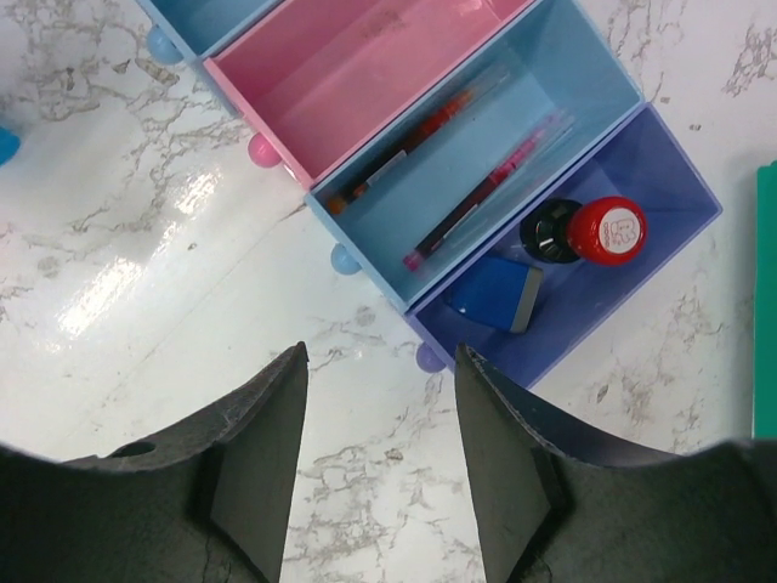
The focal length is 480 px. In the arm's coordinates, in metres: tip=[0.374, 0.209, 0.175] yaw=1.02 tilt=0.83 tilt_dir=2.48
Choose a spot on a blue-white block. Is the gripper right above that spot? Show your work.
Blue-white block: pixel (492, 292)
Going straight down, the gripper lands at: (353, 314)
Error right in the image ~ 0.083 m
Error up in the image ~ 0.014 m
Image right, in the arm's axes = (cos(yaw), sin(yaw)) = (cos(1.02), sin(1.02)) = (0.523, 0.852)
Image up, in the arm's axes = (-sin(yaw), cos(yaw)) = (-0.852, 0.523)
Move = error right * image right + error up * image up = 0.083 * (0.523, 0.852) + 0.014 * (-0.852, 0.523) = (0.031, 0.078) m
New position = tip + move = (0.374, 0.209) + (0.031, 0.078) = (0.405, 0.287) m
Distance to move = sqrt(0.031**2 + 0.078**2) = 0.084 m
Lined up (within 0.02 m)? 0.084 >= 0.02, so no
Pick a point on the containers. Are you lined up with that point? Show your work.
Containers: pixel (364, 73)
Going straight down, the gripper lands at: (353, 314)
Error right in the image ~ 0.008 m
Error up in the image ~ 0.149 m
Image right, in the arm's axes = (cos(yaw), sin(yaw)) = (cos(1.02), sin(1.02)) = (0.523, 0.852)
Image up, in the arm's axes = (-sin(yaw), cos(yaw)) = (-0.852, 0.523)
Move = error right * image right + error up * image up = 0.008 * (0.523, 0.852) + 0.149 * (-0.852, 0.523) = (-0.123, 0.085) m
New position = tip + move = (0.374, 0.209) + (-0.123, 0.085) = (0.251, 0.294) m
Distance to move = sqrt((-0.123)**2 + 0.085**2) = 0.150 m
Lined up (within 0.02 m)? 0.150 >= 0.02, so no
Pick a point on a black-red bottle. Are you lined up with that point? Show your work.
Black-red bottle: pixel (589, 231)
Going straight down, the gripper lands at: (353, 314)
Error right in the image ~ 0.116 m
Error up in the image ~ 0.046 m
Image right, in the arm's axes = (cos(yaw), sin(yaw)) = (cos(1.02), sin(1.02)) = (0.523, 0.852)
Image up, in the arm's axes = (-sin(yaw), cos(yaw)) = (-0.852, 0.523)
Move = error right * image right + error up * image up = 0.116 * (0.523, 0.852) + 0.046 * (-0.852, 0.523) = (0.021, 0.123) m
New position = tip + move = (0.374, 0.209) + (0.021, 0.123) = (0.395, 0.332) m
Distance to move = sqrt(0.021**2 + 0.123**2) = 0.125 m
Lined up (within 0.02 m)? 0.125 >= 0.02, so no
